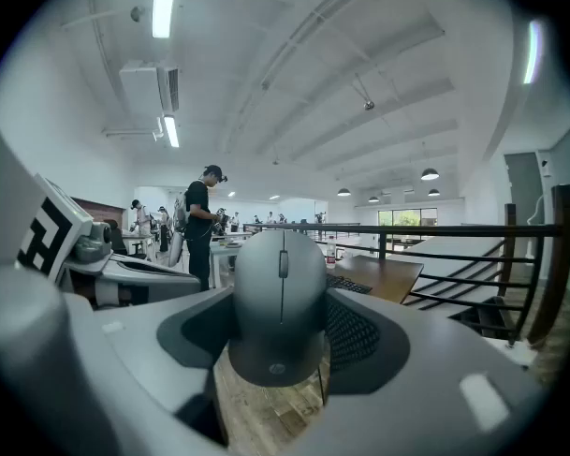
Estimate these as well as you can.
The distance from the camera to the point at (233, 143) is 345 cm.
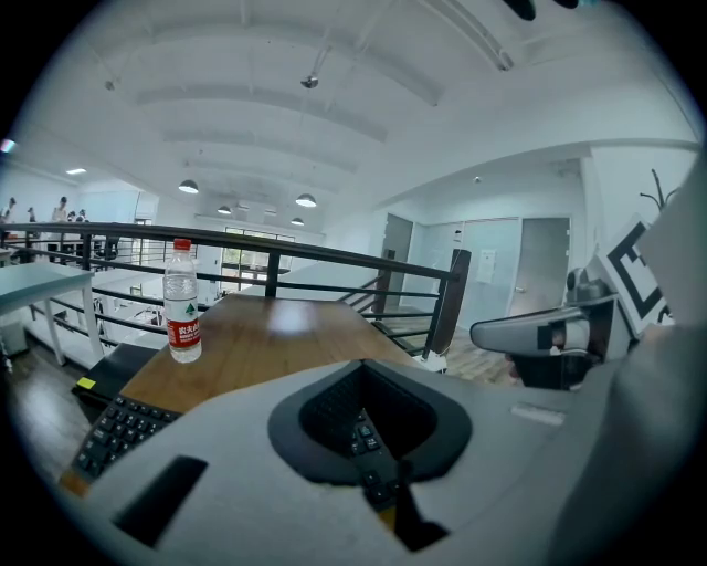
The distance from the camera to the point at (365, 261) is 103 cm.
